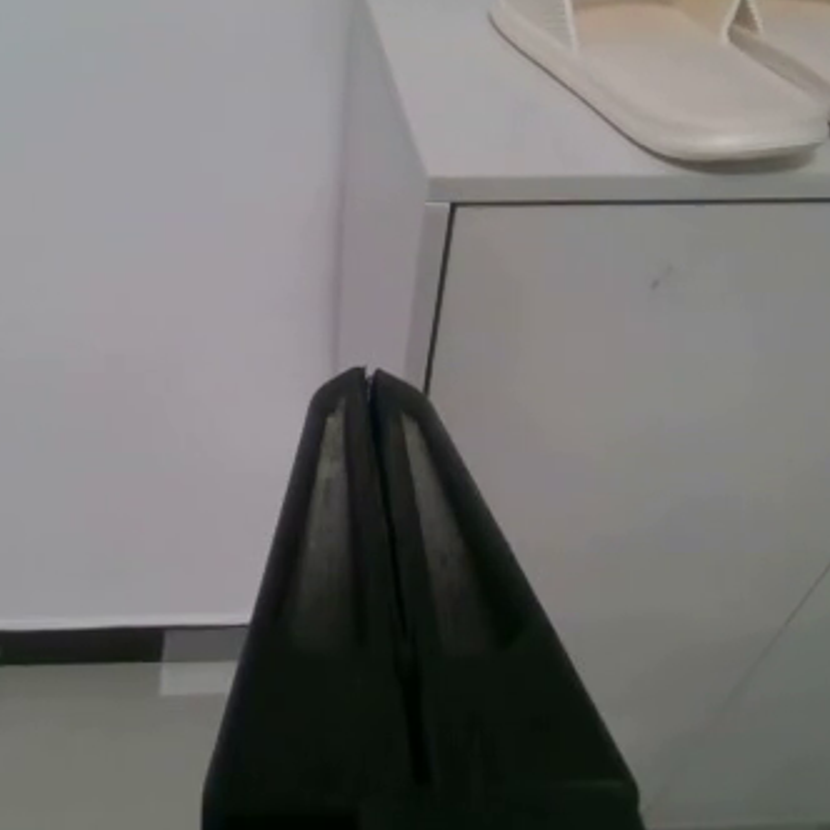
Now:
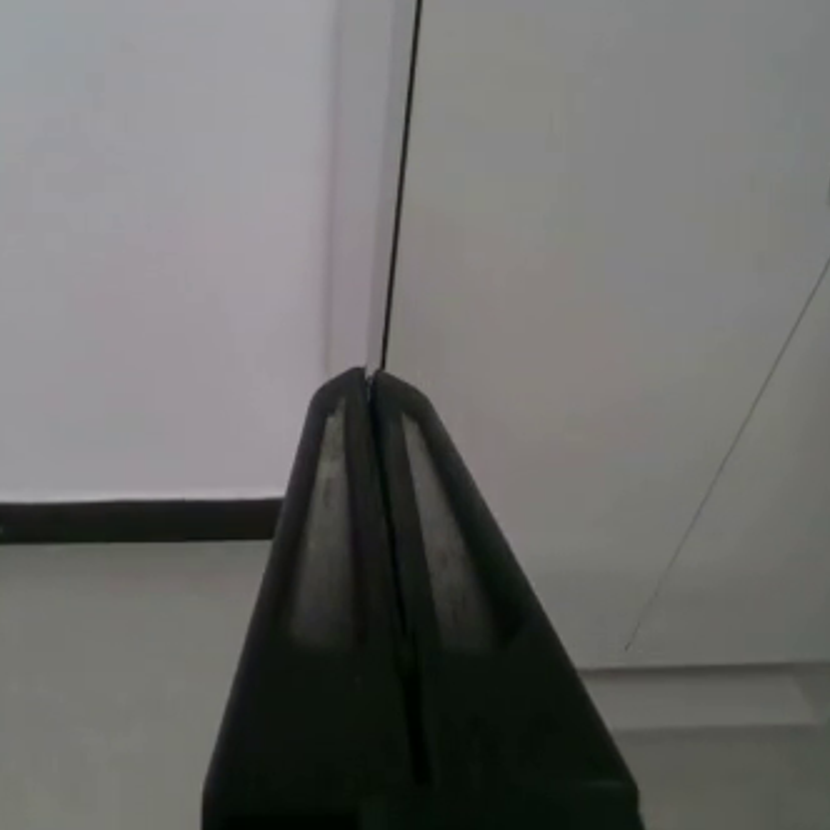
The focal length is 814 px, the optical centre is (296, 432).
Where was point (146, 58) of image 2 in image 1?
[140, 233]
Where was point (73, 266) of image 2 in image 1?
[66, 421]
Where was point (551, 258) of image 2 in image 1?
[569, 529]
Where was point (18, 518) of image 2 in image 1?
[13, 644]
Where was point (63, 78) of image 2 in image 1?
[54, 252]
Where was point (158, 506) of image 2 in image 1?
[156, 631]
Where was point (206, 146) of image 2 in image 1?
[203, 312]
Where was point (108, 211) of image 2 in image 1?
[102, 372]
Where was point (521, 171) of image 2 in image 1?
[540, 463]
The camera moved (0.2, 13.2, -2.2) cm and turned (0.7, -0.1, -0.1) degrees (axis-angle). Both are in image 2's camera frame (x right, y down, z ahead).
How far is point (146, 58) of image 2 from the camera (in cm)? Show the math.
In image 1: (140, 233)
Lens distortion: small
Corrected for the turn = (140, 233) rotated by (-0.7, 0.1, 0.1) degrees = (142, 243)
Parallax in y = 243 − 58 = 185 px
Pixels from centre = 243 − 432 = -189 px
Depth = (focal length × move down − pixels from centre × move ahead) / parallax = (814 × 13.2 − (-189) × (-2.2)) / 185 = (10744.8 − 415.8) / 185 = 10329 / 185 = 55.8 cm
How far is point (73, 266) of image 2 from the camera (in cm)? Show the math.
In image 1: (66, 421)
Lens distortion: small
Corrected for the turn = (66, 421) rotated by (-0.7, 0.1, 0.1) degrees = (68, 431)
Parallax in y = 431 − 266 = 165 px
Pixels from centre = 431 − 432 = -1 px
Depth = (focal length × move down − pixels from centre × move ahead) / parallax = (814 × 13.2 − (-1) × (-2.2)) / 165 = (10744.8 − 2.2) / 165 = 10742.6 / 165 = 65.1 cm
